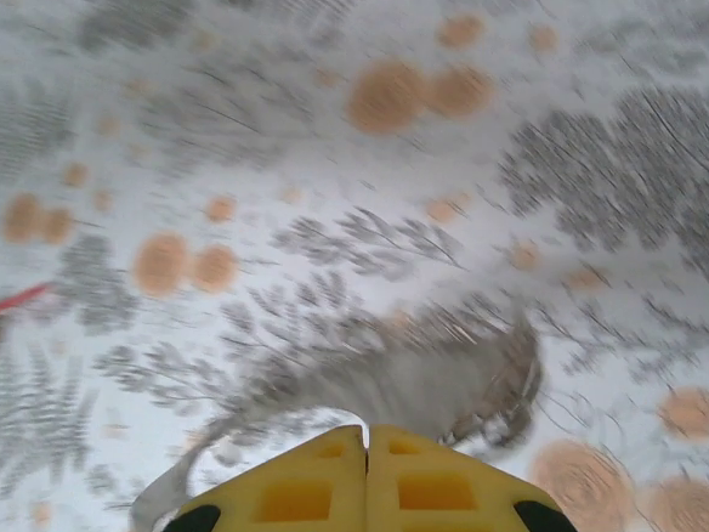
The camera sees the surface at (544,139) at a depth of 23.5 centimeters.
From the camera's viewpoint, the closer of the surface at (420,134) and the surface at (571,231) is the surface at (571,231).
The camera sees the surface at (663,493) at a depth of 18.6 centimeters.
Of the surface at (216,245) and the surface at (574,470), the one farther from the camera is the surface at (216,245).
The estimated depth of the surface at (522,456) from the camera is 20.6 centimeters.
